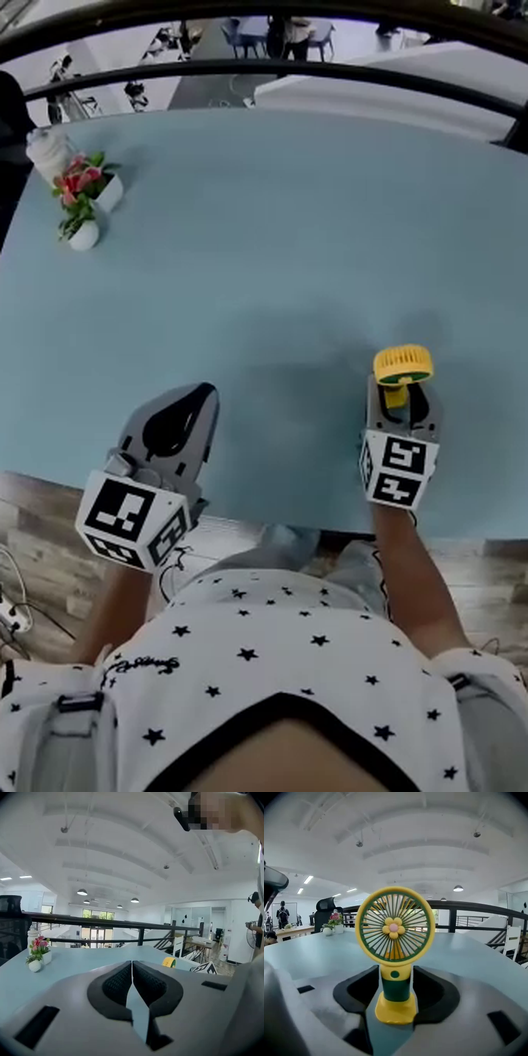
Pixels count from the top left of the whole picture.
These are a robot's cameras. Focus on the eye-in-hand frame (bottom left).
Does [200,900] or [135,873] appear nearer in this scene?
[200,900]

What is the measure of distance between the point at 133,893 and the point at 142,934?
5.190 metres

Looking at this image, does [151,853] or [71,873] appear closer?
[151,853]

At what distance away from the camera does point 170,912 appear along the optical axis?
5211 millimetres

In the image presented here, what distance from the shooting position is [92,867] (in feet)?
10.220

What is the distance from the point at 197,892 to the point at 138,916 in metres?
4.160

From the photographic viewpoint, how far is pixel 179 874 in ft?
10.223

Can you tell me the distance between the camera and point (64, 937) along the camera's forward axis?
15.628ft

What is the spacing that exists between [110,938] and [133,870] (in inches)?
231.67

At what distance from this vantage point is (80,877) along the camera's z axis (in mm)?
3607

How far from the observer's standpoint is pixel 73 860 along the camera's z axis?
240.0cm

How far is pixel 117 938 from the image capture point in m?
6.834

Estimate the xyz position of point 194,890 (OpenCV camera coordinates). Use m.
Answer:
(3.046, -1.628, 3.024)

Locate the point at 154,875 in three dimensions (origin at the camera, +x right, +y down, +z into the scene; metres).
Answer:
(1.200, -2.583, 3.654)

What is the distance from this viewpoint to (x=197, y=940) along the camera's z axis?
1361mm

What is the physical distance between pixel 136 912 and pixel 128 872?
10.390 feet

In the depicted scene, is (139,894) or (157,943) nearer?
(157,943)
